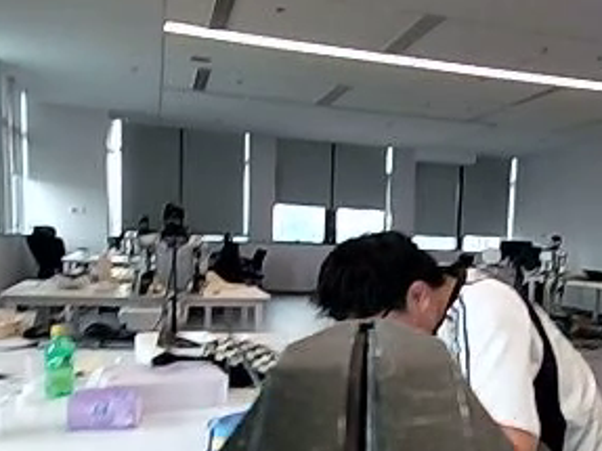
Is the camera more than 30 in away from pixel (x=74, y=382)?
Yes.
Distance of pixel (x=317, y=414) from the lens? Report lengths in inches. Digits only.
2.7
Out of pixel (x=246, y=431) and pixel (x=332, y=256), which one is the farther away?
pixel (x=332, y=256)
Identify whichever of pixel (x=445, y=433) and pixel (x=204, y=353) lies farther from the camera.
pixel (x=204, y=353)
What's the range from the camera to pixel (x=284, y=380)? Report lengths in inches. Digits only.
3.0
